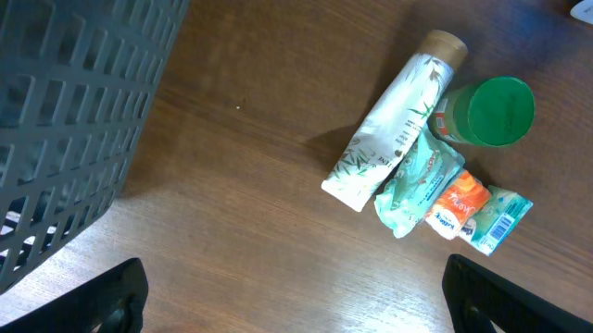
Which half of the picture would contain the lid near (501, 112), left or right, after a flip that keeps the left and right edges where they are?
right

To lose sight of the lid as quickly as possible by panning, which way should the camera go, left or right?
left

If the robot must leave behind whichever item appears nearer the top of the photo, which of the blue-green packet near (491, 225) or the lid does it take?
the blue-green packet

